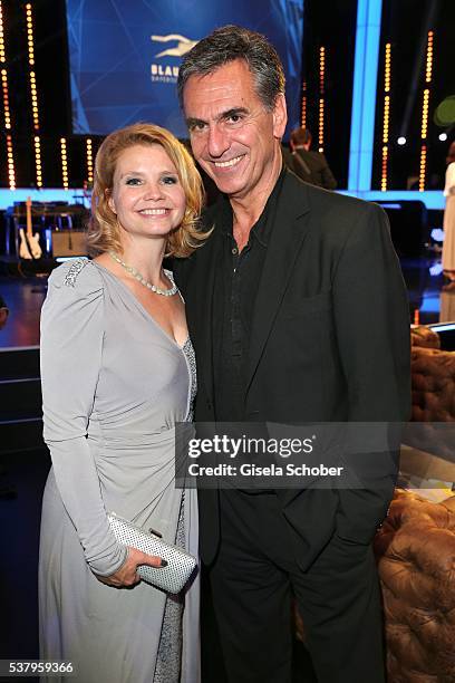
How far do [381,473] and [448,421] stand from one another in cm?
161

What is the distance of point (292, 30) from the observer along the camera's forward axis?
11609 mm

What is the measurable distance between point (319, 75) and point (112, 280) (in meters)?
12.3

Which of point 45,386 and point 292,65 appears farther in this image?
point 292,65

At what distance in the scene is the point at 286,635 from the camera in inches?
75.2

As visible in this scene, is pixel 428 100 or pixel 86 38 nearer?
pixel 86 38

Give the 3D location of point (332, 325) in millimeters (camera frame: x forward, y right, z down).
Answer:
(1519, 258, -40)

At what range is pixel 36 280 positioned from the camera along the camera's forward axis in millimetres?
8586

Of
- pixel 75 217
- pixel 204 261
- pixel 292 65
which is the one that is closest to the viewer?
pixel 204 261

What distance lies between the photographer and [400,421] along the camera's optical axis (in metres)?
1.56

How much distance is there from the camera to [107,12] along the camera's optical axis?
10.3 meters

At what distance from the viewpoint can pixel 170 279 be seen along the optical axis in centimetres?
194

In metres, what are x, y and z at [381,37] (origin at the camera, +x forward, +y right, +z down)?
(12.34, 3.08, -6.05)

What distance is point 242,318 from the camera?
5.48 feet

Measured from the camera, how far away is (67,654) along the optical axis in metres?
1.71

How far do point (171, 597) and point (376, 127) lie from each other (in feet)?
41.1

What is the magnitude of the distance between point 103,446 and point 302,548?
578 millimetres

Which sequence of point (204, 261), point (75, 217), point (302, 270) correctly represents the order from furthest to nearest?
point (75, 217)
point (204, 261)
point (302, 270)

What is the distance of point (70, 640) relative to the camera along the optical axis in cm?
170

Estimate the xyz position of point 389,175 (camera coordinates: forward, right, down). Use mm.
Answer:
(12852, 3363, -3433)

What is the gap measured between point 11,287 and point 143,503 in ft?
22.5

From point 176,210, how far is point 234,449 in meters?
0.69

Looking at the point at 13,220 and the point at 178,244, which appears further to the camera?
the point at 13,220
